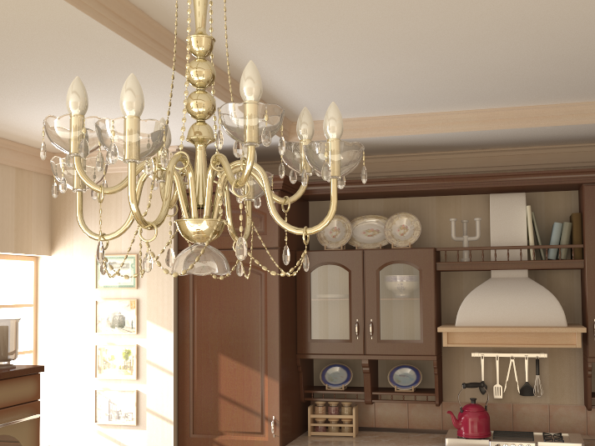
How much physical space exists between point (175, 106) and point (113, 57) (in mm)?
694

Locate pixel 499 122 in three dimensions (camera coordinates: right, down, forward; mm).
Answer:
(1034, -517, 3772)

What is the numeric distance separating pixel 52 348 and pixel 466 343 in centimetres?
238

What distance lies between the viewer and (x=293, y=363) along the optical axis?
13.8ft

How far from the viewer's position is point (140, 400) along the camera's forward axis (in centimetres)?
416

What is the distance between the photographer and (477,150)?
4.32 metres

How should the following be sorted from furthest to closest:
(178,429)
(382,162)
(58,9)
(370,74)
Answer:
(382,162) > (178,429) > (370,74) > (58,9)

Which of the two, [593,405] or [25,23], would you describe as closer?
[25,23]

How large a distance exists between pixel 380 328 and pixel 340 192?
2.66ft

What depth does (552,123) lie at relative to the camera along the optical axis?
370 centimetres

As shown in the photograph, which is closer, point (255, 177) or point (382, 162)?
point (255, 177)

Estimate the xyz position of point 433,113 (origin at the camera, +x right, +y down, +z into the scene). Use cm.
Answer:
(71, -57, 385)

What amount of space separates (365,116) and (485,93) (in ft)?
2.27

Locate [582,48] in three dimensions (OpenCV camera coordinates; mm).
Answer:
(1097, -670, 2829)

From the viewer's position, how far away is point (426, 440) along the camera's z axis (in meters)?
4.08

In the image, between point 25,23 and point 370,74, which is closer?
point 25,23

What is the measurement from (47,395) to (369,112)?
246 cm

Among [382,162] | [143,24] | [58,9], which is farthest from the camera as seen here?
[382,162]

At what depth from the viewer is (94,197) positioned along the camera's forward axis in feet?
4.52

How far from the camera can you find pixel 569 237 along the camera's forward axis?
3.97 meters

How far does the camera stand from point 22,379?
3341 millimetres

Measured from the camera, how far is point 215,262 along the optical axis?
1220 mm

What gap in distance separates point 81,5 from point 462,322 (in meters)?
2.60
